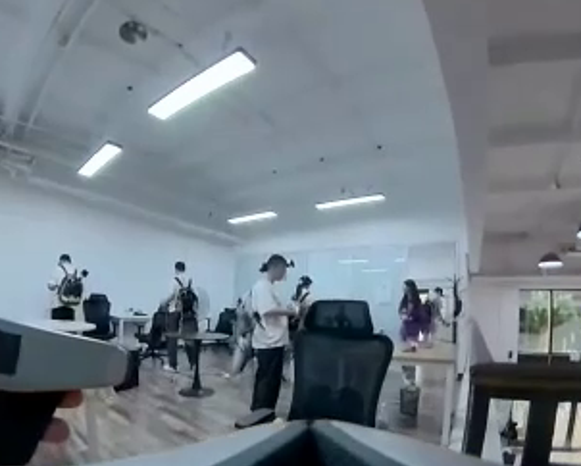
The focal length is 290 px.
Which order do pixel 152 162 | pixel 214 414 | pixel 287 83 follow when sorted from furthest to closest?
pixel 152 162 > pixel 287 83 > pixel 214 414

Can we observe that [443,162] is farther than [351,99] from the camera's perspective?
Yes

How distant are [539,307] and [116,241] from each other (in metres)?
9.383

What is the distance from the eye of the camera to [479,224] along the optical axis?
302.5cm

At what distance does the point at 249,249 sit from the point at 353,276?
2595 mm

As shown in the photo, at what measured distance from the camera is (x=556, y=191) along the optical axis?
395.1cm

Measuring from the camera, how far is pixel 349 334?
1336 mm

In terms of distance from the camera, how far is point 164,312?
4.377 m

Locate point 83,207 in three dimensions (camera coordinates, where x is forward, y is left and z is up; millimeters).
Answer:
(4831, 3809, 583)

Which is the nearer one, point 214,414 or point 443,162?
point 214,414

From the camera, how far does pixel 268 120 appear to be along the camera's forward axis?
406.9 cm

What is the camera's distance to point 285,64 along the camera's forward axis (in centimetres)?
306.9

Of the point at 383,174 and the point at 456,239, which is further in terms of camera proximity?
the point at 383,174

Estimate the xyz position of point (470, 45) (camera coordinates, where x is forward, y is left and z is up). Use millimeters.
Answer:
(952, -686, 773)

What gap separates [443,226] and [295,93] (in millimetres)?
3425

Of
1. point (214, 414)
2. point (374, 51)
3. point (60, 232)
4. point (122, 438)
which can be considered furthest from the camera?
point (60, 232)

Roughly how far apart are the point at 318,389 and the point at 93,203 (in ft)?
18.099

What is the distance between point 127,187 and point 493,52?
19.339 feet

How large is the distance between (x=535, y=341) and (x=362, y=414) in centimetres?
704.3

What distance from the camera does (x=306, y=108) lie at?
380.8 cm

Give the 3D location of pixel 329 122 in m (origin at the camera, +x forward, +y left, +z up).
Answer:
(4.057, -0.542, 1.587)

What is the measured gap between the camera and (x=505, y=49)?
2313 millimetres

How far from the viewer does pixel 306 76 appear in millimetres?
3232
